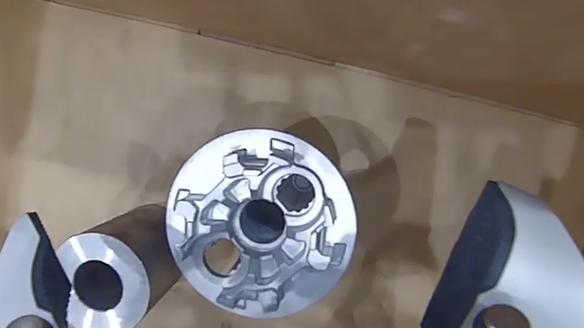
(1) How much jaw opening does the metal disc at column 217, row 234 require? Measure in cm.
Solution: 6 centimeters
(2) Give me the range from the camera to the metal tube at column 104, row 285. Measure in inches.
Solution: 6 inches
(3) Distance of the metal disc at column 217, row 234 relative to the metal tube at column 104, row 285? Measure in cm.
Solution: 5 centimeters
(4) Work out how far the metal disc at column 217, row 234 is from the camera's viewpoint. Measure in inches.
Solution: 5 inches
